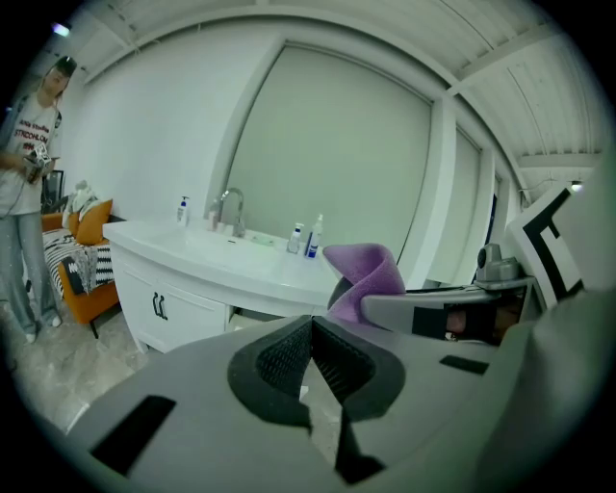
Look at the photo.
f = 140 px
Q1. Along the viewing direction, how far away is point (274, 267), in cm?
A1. About 58.2 cm.

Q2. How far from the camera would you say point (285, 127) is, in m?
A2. About 0.871 m.

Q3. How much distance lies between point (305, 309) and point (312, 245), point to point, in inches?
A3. About 14.4 in.

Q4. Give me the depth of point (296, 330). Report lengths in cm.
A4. About 8.3 cm.

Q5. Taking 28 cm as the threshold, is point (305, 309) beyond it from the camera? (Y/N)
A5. Y.

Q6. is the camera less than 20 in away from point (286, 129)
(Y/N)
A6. N.

